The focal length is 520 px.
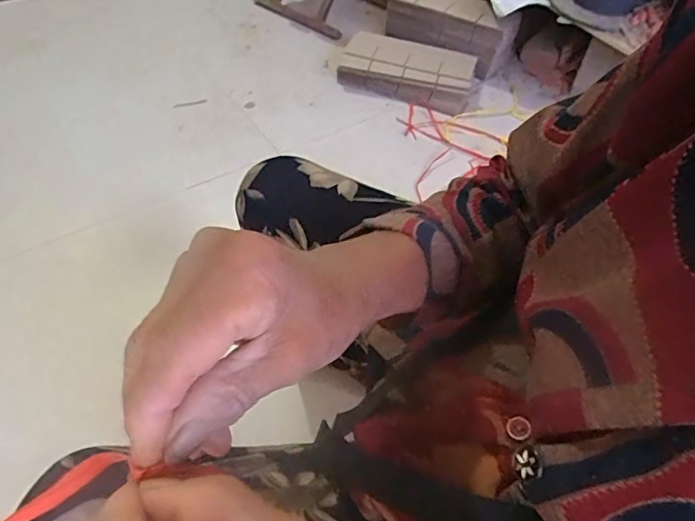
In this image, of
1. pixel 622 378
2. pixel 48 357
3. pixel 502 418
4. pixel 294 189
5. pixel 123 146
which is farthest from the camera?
pixel 123 146

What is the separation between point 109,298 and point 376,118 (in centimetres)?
75.0

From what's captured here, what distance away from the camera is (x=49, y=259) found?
97.0 cm

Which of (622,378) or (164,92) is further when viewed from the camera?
(164,92)

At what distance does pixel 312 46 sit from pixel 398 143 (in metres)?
0.434

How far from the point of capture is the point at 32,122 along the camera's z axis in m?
1.330

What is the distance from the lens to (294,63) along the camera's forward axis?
1.420 metres

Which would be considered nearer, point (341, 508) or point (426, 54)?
point (341, 508)

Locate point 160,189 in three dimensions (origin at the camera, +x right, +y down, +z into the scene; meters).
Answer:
(-0.408, -0.154, 1.127)

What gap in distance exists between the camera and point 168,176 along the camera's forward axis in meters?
1.161

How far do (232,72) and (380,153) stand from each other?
0.484 metres

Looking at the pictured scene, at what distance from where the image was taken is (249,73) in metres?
1.385

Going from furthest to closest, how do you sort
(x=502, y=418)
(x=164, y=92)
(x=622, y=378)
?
(x=164, y=92), (x=502, y=418), (x=622, y=378)

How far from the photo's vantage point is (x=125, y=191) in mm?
1105

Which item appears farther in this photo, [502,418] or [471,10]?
[471,10]

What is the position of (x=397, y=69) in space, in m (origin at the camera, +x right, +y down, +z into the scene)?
(0.131, -0.499, 1.346)

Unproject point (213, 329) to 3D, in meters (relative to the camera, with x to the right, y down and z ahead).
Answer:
(-0.045, 0.023, 0.173)

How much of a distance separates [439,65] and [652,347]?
1269 mm

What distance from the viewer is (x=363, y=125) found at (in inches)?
50.45

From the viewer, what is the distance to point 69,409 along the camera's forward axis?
841 mm

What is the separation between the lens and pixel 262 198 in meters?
0.529

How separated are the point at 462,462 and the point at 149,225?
0.917 meters

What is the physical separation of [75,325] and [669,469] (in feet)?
3.092
